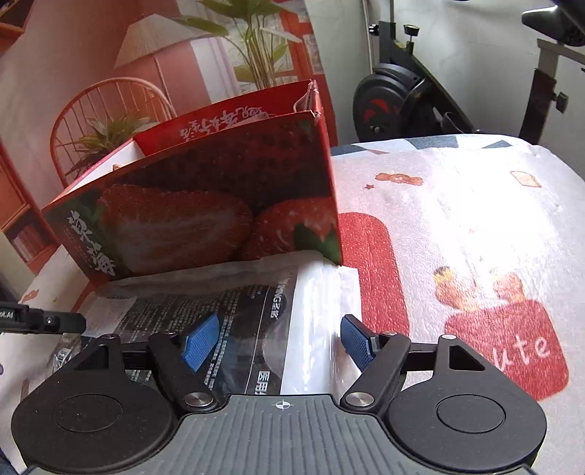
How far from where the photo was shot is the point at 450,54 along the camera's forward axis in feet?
2.298

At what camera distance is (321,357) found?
14.3cm

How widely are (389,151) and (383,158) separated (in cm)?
3.7

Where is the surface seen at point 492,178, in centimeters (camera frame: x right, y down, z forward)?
(27.2, -9.8, 26.2)

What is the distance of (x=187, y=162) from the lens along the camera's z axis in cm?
17.2

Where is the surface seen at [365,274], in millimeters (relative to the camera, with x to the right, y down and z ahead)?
(69, 15, 213)

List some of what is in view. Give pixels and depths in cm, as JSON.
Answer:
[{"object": "box", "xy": [219, 204], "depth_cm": 19.3}, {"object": "packet", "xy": [255, 322], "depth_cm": 16.2}]

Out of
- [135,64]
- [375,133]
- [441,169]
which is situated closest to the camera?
[441,169]

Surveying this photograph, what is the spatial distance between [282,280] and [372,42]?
4.551 ft

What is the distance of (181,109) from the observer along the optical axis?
677mm

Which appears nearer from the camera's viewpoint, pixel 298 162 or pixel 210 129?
pixel 298 162

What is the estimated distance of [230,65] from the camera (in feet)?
2.134

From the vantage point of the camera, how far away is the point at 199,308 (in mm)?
181

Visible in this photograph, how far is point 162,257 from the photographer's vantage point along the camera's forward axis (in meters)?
0.238

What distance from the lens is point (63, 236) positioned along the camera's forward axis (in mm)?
239

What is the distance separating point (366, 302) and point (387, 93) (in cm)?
97.4

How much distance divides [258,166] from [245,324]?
10.0 centimetres

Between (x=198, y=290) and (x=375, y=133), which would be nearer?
(x=198, y=290)
